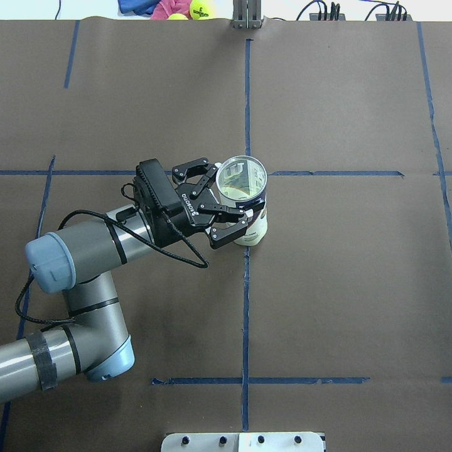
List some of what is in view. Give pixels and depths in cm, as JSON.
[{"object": "blue cloth", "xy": [140, 7], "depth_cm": 117.3}, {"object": "aluminium frame post", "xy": [246, 13], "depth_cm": 98.8}, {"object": "yellow spare tennis ball", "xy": [199, 9], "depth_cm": 112.3}]
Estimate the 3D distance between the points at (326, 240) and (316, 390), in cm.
27.4
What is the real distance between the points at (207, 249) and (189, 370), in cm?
22.2
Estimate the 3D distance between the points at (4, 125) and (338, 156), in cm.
71.1
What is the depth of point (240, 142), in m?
0.93
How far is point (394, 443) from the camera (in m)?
0.72
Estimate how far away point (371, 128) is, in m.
0.94
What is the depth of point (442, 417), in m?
0.74
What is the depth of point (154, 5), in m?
1.17
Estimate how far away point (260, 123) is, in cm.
94.0
